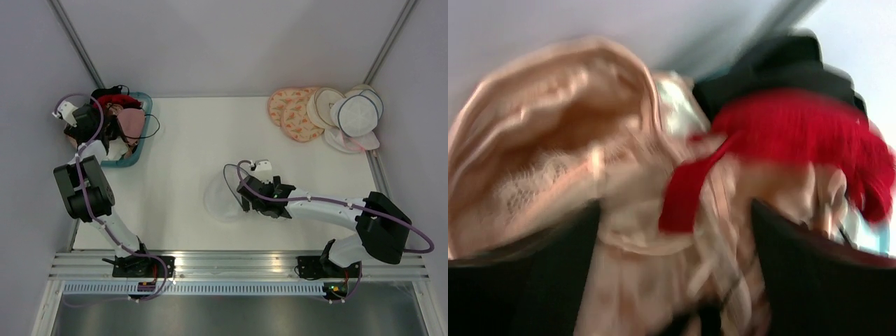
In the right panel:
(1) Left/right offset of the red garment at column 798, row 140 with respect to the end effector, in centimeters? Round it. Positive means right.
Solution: +8
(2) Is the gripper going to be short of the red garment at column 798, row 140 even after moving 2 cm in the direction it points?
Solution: yes
